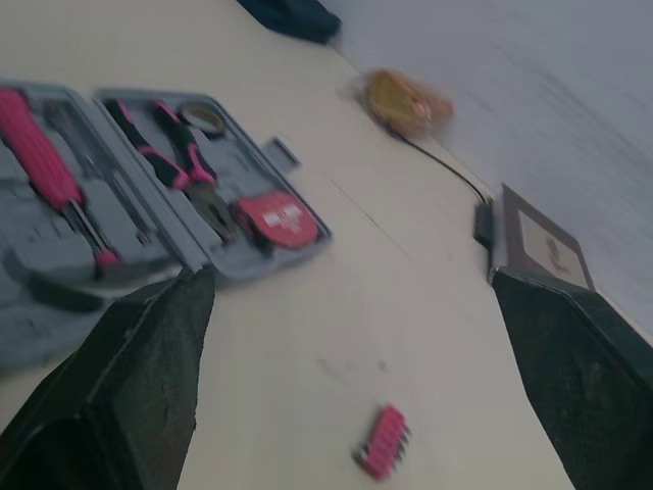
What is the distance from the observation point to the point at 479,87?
2.203 ft

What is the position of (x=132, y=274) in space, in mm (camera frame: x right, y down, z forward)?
(-108, 14, 223)

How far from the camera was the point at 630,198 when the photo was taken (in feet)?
1.97

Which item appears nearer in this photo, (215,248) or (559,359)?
(559,359)

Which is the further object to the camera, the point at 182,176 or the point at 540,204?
the point at 540,204

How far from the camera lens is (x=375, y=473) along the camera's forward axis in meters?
0.22

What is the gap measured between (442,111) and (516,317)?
604 mm

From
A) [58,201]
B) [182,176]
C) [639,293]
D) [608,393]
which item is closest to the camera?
[608,393]

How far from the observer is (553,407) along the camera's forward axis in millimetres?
76

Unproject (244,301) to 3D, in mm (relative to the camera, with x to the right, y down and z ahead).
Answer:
(-54, 35, 266)

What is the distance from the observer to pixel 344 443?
0.23 metres

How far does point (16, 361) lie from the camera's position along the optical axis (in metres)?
0.17

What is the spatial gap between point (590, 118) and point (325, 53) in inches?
17.90

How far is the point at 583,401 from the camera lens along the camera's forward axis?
0.07 m

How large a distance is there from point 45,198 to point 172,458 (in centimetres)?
21.7

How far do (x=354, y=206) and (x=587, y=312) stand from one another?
14.20 inches

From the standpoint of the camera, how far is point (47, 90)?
27.5 centimetres

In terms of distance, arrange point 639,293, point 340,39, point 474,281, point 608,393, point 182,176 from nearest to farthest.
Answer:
point 608,393
point 182,176
point 474,281
point 639,293
point 340,39

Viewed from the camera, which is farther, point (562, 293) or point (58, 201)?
point (58, 201)

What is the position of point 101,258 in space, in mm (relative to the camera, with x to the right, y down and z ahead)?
(-120, 5, 214)

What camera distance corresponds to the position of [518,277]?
0.290ft

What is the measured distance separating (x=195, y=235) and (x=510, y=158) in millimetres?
592

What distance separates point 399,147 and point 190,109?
0.35 m
